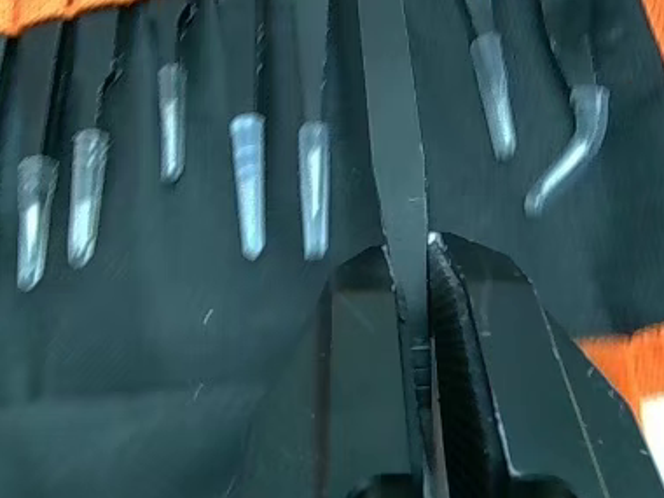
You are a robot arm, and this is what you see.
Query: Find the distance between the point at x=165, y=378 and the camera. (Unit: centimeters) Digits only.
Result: 12.0
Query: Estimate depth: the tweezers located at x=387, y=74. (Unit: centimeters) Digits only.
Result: 12.3
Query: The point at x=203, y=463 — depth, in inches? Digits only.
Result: 4.3
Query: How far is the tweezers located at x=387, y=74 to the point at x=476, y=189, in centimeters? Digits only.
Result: 2.7
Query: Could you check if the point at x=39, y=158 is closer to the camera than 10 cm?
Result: No.
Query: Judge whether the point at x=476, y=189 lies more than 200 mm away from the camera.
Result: No.
